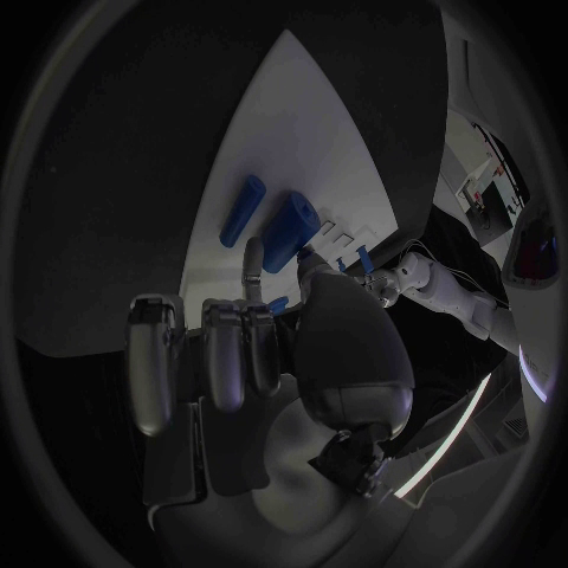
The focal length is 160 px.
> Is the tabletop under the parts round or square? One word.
Neither
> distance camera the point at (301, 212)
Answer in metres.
Depth: 0.106 meters.
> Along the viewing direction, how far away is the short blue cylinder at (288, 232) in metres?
Roughly 0.115 meters.
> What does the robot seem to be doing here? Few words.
Tabletop manipulation of blue parts
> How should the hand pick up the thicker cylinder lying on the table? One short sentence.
Grip it across its sides with the thumb opposing the fingers so it doesn't roll.
